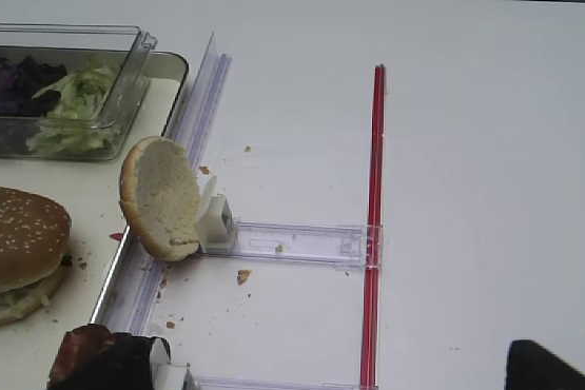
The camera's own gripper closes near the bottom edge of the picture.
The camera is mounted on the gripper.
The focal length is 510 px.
Prompt: Along the direction of approach, how far does the pale bottom bun at (x=12, y=306) lie ahead of the tips? Answer in a sentence.
Response: In the gripper's forward direction, the gap from the tips to the pale bottom bun at (x=12, y=306) measures 21.0 cm.

Prompt: Along the direction of approach, how far does the red rod at (x=372, y=276) lie ahead of the tips? Answer in a sentence.
Response: In the gripper's forward direction, the gap from the tips to the red rod at (x=372, y=276) measures 25.2 cm.

Prompt: Left or right: where is the pale bottom bun at (x=12, y=306) relative to the jaws? Answer in a sentence.
Response: With the gripper as reference, the pale bottom bun at (x=12, y=306) sits to the left.

